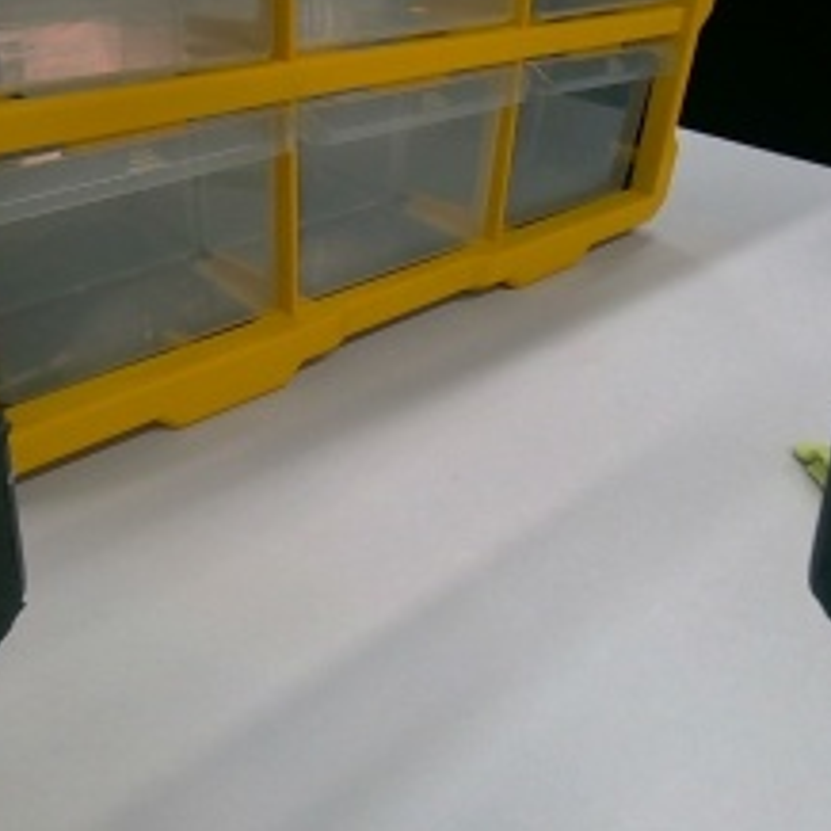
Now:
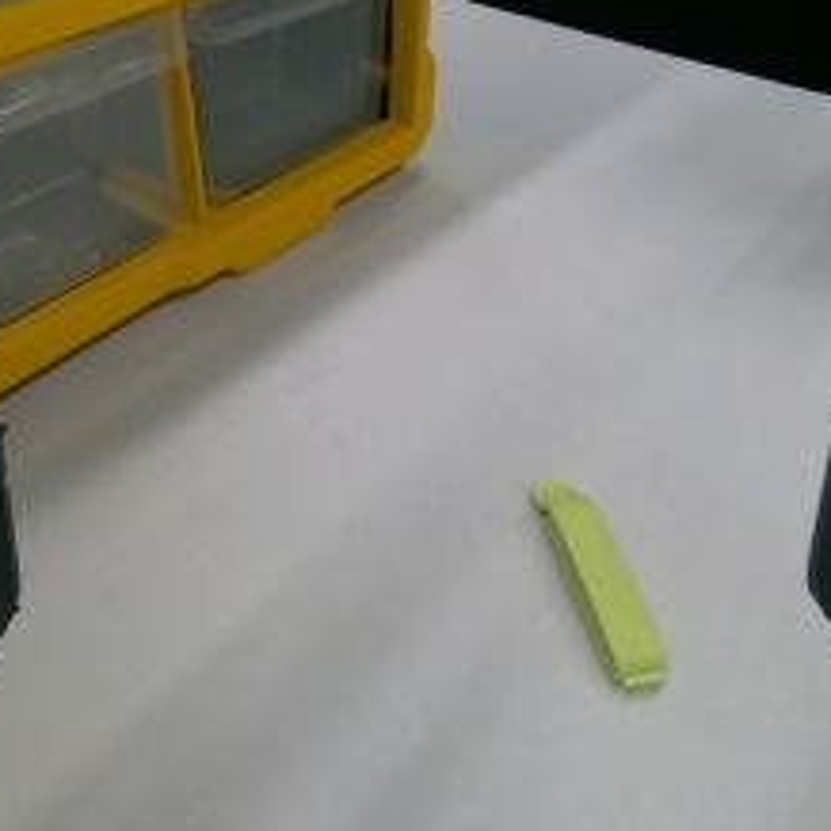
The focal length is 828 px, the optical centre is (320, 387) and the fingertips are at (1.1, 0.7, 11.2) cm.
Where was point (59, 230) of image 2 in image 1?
[375, 237]
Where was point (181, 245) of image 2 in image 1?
[481, 251]
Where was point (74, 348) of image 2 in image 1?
[399, 315]
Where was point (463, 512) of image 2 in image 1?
[735, 457]
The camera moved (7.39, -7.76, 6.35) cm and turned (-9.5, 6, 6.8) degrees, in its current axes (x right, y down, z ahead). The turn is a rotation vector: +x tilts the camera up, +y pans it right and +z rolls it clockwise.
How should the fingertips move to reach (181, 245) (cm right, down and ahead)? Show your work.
In image 1: (481, 251)
Lens distortion: small
With the camera's turn undone = (481, 251) rotated by (9.5, -6, -6.8) degrees = (372, 94)
Parallax in x = 372 - 181 = 191 px
Pixels from centre = 372 - 320 = 52 px
Depth = (focal length * move right - pixels from centre * move ahead) / parallax = (828 * 7.39 - 52 * 6.35) / 191 = (6118.92 - 330.2) / 191 = 5788.72 / 191 = 30.3 cm
Right of the camera = (x - centre x) * depth / focal length = (181 - 320) * 30.3 / 828 = -5.1 cm
Down from the camera = (y - centre y) * depth / focal length = (245 - 387) * 30.3 / 828 = -5.2 cm
Offset = (right, down, depth) - fingertips = (-5.1, -5.2, 30.3) - (1.1, 0.7, 11.2) = (-6.2, -5.9, 19.1) cm
If I closed now, would that point be between the fingertips? no
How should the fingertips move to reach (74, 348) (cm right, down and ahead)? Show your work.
In image 1: (399, 315)
Lens distortion: small
With the camera's turn undone = (399, 315) rotated by (9.5, -6, -6.8) degrees = (295, 170)
Parallax in x = 295 - 74 = 221 px
Pixels from centre = 295 - 320 = -25 px
Depth = (focal length * move right - pixels from centre * move ahead) / parallax = (828 * 7.39 - (-25) * 6.35) / 221 = (6118.92 - (-158.75)) / 221 = 6277.67 / 221 = 28.4 cm
Right of the camera = (x - centre x) * depth / focal length = (74 - 320) * 28.4 / 828 = -8.4 cm
Down from the camera = (y - centre y) * depth / focal length = (348 - 387) * 28.4 / 828 = -1.3 cm
Offset = (right, down, depth) - fingertips = (-8.4, -1.3, 28.4) - (1.1, 0.7, 11.2) = (-9.5, -2.0, 17.2) cm
If I closed now, would that point be between the fingertips? no
